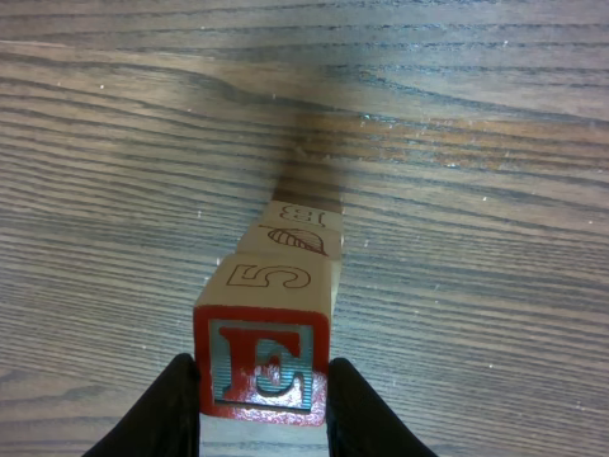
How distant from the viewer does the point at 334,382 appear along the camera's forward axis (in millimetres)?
83

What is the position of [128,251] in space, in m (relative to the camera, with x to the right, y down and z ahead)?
(-0.080, 0.011, 0.183)

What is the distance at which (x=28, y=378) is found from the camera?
0.209m

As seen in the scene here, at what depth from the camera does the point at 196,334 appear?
8.8 centimetres

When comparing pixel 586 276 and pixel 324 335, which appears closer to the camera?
pixel 324 335

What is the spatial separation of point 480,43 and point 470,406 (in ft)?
0.510

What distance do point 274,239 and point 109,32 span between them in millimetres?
109

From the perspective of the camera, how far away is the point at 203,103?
0.161m

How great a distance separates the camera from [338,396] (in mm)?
78

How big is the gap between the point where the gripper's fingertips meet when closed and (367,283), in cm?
9.2

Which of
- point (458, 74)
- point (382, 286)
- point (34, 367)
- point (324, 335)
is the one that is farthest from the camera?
point (34, 367)

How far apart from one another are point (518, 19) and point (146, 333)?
0.201 metres

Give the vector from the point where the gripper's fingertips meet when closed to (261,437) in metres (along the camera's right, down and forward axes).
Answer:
(-0.015, 0.072, 0.114)

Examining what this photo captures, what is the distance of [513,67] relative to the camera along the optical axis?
152mm

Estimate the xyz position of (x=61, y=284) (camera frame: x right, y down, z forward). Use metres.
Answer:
(-0.118, 0.027, 0.190)

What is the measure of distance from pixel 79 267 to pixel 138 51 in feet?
0.334

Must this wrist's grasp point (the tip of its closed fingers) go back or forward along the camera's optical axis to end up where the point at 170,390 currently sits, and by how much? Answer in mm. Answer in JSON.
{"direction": "back", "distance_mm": 22}

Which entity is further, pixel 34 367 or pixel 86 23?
pixel 34 367

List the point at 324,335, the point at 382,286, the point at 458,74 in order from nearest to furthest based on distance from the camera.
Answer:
the point at 324,335
the point at 458,74
the point at 382,286

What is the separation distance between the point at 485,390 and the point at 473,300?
0.046 m

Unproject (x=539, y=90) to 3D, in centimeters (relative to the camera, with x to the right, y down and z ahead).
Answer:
(8.4, -5.0, 15.3)

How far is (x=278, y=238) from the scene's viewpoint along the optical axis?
0.127 metres

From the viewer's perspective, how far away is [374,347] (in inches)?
7.44

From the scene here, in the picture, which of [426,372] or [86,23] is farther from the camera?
[426,372]

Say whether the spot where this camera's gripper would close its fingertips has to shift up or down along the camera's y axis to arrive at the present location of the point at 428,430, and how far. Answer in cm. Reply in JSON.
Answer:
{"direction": "down", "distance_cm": 6.2}

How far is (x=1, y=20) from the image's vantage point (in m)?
0.156

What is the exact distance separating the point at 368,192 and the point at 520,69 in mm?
69
